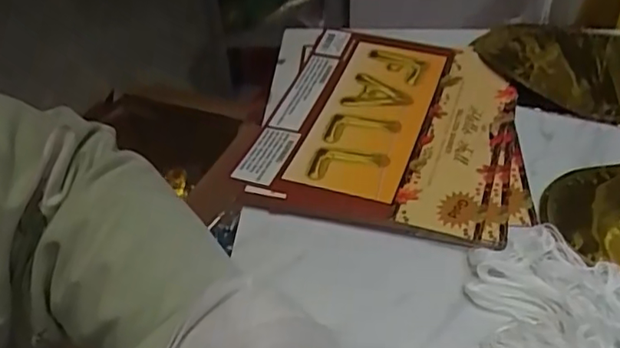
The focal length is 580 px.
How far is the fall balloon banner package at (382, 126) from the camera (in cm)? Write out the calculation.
Edges: (235, 166), (534, 219)
Actual size ~ 21.7 cm
Size in the image = sqrt((534 - 235)**2 + (219 - 166)**2) = 304 px
Depth = focal length * actual size / size in the image = 580 * 21.7 / 304 = 41.4 cm
